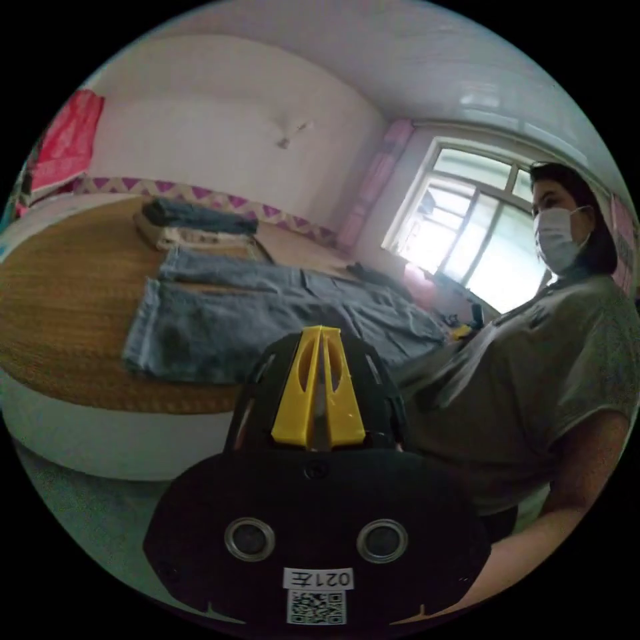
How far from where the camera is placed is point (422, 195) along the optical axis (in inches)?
63.62

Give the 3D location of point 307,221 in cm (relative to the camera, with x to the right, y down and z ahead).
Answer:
(-20.3, -127.7, 209.4)

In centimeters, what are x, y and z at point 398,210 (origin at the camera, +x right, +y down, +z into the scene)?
(83.0, -129.1, 177.4)

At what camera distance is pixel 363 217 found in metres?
2.054

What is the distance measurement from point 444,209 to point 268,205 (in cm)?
186.5

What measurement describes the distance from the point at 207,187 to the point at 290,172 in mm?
872

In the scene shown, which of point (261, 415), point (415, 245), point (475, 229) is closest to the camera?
point (261, 415)

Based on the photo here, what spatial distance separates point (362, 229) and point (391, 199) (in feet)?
1.672

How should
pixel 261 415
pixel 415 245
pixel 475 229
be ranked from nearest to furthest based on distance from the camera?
pixel 261 415
pixel 475 229
pixel 415 245

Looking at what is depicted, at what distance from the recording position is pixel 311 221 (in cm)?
211.8

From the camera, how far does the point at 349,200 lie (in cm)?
212.7

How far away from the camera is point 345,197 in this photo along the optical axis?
2082 millimetres

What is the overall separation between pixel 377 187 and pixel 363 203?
276 mm

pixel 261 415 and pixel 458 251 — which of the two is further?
pixel 458 251

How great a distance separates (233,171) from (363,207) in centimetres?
151.0

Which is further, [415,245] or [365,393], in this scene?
[415,245]

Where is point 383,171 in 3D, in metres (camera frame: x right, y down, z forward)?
(0.693, -1.786, 1.682)

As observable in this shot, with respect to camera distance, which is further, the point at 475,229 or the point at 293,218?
the point at 293,218

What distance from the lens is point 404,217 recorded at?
1796mm

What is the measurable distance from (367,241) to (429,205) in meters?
0.839

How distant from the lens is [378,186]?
5.961 feet

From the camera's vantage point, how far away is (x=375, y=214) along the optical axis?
1.976 meters

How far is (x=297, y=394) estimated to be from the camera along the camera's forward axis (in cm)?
7.7
